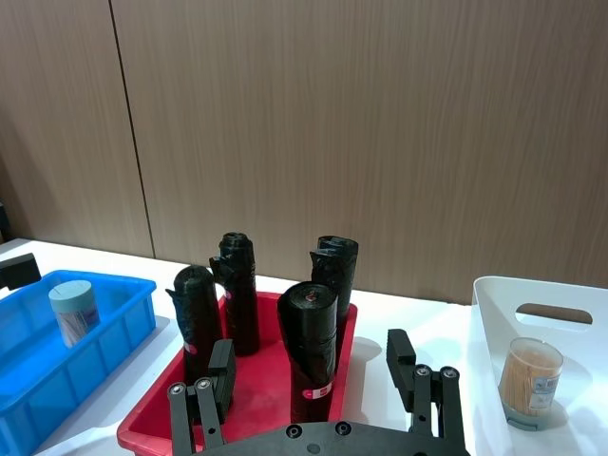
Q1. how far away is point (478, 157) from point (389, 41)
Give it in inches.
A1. Approximately 7.6 in.

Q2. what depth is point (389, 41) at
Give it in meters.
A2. Approximately 0.483 m.

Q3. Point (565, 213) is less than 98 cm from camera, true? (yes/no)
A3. Yes.

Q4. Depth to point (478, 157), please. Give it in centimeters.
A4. Approximately 49.9 cm.

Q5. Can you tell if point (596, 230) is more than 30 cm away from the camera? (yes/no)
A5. Yes.

